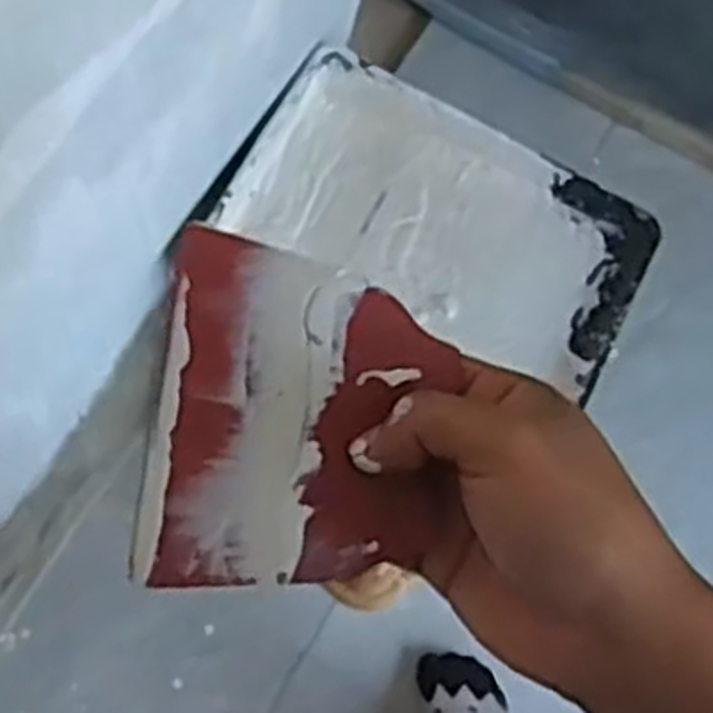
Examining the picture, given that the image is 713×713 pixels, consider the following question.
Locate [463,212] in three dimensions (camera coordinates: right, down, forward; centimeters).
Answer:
(9.5, -13.3, 105.9)

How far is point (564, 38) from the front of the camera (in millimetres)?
1499

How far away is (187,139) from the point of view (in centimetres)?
84.0

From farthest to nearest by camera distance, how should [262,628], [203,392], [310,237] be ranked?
[262,628]
[310,237]
[203,392]

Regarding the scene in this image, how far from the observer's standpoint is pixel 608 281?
1048 mm

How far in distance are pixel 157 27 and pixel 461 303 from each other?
0.468 meters

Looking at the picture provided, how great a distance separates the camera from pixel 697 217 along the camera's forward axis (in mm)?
1576

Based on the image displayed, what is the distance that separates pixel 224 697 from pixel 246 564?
0.982 m

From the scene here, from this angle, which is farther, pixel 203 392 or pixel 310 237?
pixel 310 237

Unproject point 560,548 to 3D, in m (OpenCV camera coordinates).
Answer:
(0.061, 0.057, 0.370)

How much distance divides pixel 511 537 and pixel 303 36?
68.6cm

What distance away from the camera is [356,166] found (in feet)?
3.535

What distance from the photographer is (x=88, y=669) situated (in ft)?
4.376

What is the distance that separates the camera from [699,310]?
1.557m

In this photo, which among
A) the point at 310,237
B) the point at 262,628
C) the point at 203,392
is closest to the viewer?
the point at 203,392

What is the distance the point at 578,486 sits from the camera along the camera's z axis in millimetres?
380

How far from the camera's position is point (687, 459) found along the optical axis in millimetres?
1512

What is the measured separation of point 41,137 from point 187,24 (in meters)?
0.148

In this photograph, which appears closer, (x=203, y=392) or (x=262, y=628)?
(x=203, y=392)

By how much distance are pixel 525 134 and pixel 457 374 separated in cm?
124.7

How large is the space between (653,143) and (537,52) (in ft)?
0.651

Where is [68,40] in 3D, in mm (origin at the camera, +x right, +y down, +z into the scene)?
(-139, -153, 533)
